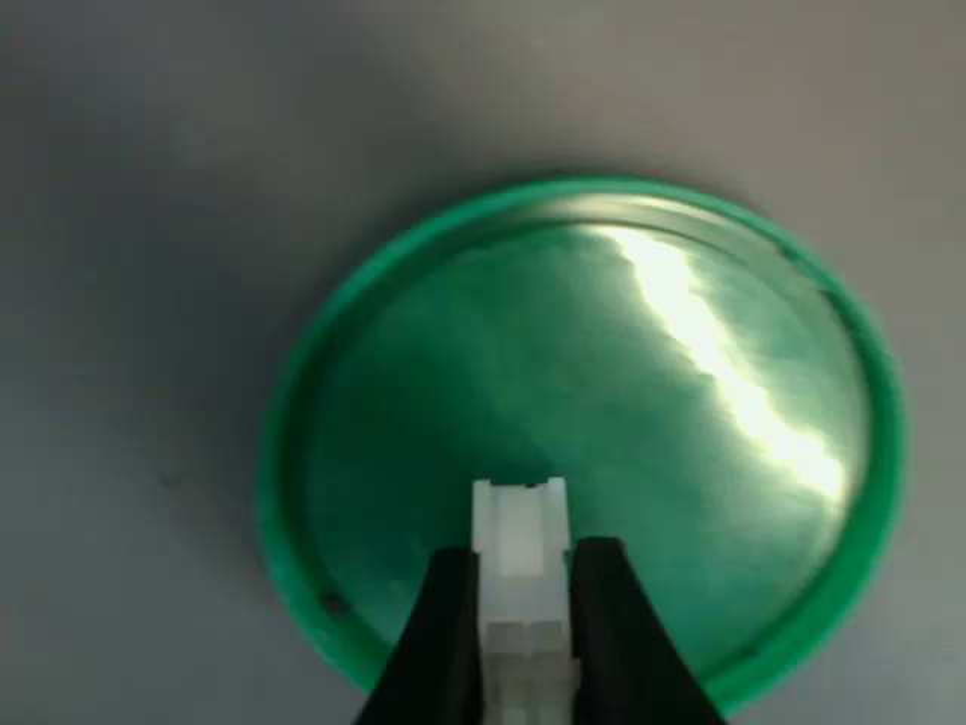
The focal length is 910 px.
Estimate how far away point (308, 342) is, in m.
0.120
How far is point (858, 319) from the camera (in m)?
0.122
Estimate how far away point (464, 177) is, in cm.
11.4
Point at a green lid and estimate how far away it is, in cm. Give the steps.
Location: (379, 376)
Edges: (267, 422), (902, 459)
Size in pixels = sqrt((902 - 267)^2 + (459 - 422)^2) = 636 px
Real size ≈ 8.8 cm
Distance from the camera = focal length * real size / size in pixels = 910 * 8.8 / 636 = 12.6 cm
